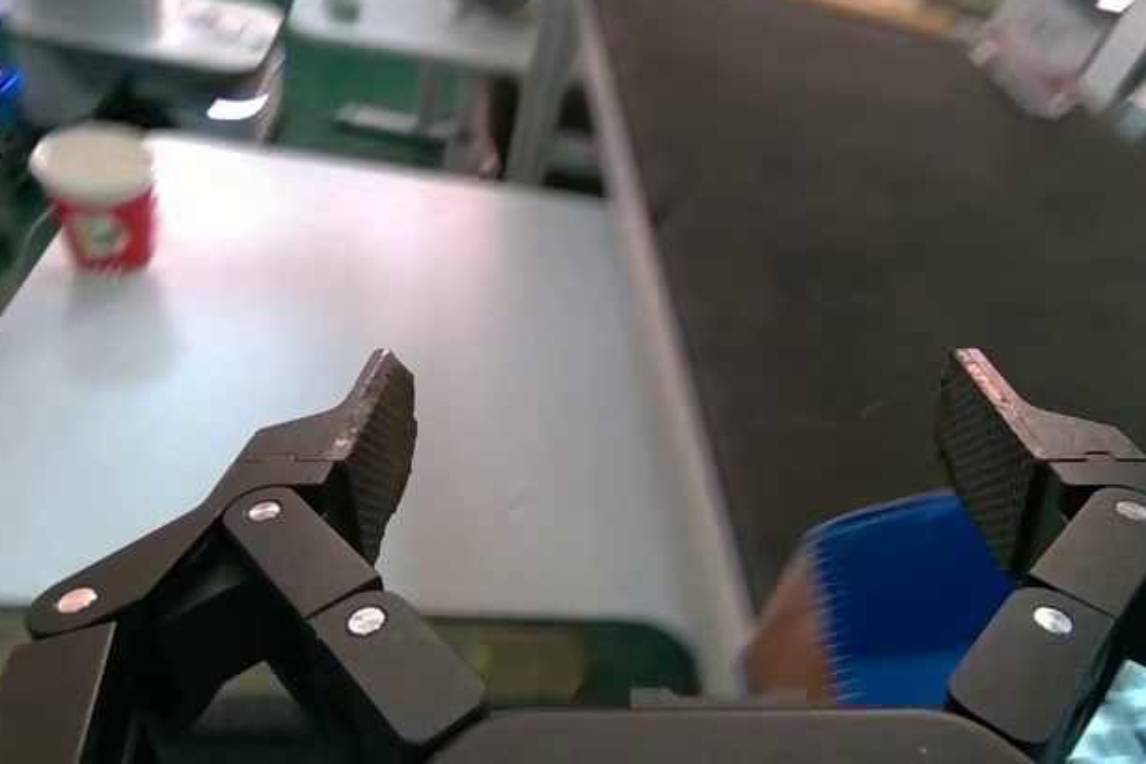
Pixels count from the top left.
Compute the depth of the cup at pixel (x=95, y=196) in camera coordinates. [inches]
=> 24.6 in.
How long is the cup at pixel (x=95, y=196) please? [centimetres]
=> 11.8 cm.
